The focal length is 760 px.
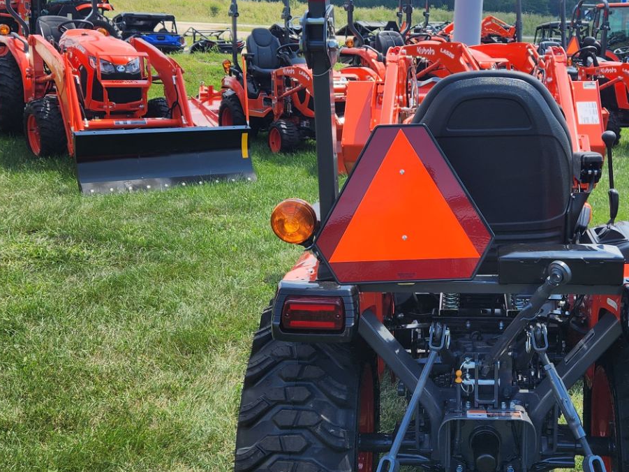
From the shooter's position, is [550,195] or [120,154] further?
[120,154]

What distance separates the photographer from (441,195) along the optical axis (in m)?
2.26

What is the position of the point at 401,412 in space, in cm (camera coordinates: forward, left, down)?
(374, -43, 86)

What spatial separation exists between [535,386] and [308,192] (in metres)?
5.59

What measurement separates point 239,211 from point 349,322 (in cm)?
509

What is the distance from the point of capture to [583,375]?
2380mm

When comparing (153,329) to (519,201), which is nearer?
(519,201)

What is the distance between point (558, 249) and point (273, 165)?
7224mm

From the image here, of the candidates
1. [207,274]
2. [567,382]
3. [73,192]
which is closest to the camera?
[567,382]

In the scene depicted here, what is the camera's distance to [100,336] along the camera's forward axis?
463 cm

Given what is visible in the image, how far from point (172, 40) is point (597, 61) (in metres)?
15.8

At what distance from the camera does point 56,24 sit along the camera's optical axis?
10407mm

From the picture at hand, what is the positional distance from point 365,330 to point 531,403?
549 millimetres

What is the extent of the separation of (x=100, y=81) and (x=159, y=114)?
883mm

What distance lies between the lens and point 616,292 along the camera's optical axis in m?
2.20

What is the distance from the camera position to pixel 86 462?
3431mm

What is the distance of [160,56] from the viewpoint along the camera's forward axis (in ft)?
28.9

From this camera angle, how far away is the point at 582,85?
17.4 ft

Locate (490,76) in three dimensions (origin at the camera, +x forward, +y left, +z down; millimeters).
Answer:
(2449, -584, -529)

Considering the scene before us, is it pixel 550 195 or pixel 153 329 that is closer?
pixel 550 195

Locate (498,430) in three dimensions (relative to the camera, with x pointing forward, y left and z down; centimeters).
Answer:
(216, -53, 56)

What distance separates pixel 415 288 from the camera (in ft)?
7.54

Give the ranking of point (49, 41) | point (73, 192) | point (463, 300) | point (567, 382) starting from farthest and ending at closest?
point (49, 41), point (73, 192), point (463, 300), point (567, 382)
